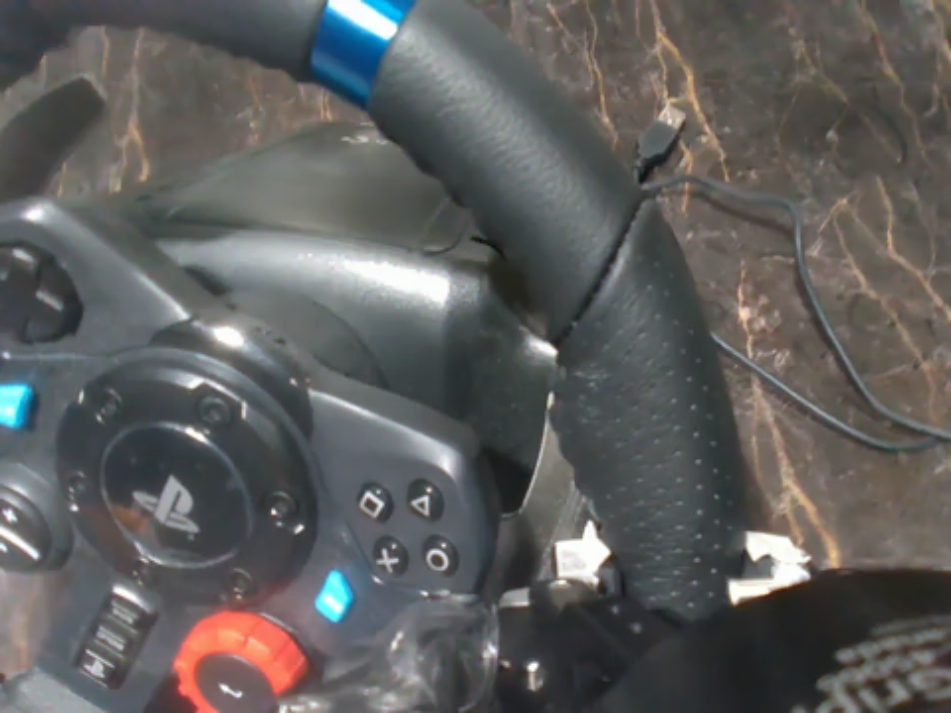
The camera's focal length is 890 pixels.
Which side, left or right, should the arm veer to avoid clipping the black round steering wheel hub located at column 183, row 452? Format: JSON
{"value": "right"}

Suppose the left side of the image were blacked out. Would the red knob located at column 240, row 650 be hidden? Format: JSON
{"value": "yes"}

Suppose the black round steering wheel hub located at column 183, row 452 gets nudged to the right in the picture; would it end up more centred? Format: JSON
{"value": "yes"}

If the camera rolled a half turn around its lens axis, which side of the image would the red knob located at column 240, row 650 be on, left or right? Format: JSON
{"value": "right"}

